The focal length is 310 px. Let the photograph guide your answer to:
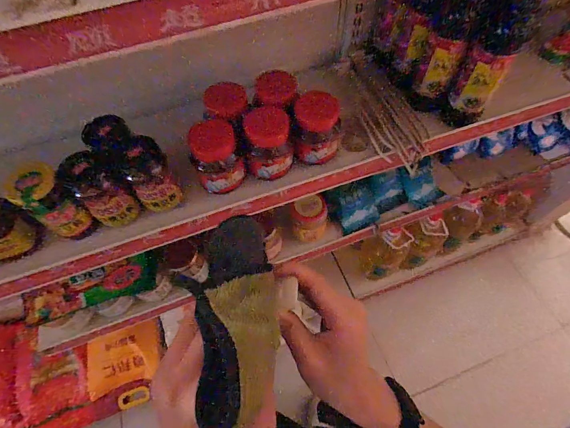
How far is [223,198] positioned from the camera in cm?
58.4

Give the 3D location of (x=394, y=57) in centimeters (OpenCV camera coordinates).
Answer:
(21.8, -31.3, 62.7)

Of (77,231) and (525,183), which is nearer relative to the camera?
(77,231)

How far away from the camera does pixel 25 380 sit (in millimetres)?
1135

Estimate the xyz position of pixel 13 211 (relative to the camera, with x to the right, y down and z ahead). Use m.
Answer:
(-0.410, -0.003, 0.474)

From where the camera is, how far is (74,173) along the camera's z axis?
0.46 m

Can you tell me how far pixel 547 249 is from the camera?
1.71 metres

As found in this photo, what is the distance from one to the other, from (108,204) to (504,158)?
1.11 m

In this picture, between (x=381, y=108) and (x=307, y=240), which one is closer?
(x=381, y=108)

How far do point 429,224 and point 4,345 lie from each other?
5.327 ft

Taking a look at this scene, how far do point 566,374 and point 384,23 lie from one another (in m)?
1.72

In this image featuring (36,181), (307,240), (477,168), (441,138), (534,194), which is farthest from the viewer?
(534,194)

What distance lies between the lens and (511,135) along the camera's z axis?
0.96 metres

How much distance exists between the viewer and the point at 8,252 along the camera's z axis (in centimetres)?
49.5

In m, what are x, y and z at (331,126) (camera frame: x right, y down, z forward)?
(0.078, -0.147, 0.528)

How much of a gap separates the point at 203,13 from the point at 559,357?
6.464ft

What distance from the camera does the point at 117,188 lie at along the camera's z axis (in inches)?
19.03

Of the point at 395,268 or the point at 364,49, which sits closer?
the point at 364,49

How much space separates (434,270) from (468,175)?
1.687ft

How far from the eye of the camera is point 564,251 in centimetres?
165.5

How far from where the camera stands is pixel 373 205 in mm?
891

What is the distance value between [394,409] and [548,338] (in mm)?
1719

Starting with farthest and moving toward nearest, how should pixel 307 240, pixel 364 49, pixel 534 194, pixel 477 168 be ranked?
1. pixel 534 194
2. pixel 477 168
3. pixel 307 240
4. pixel 364 49
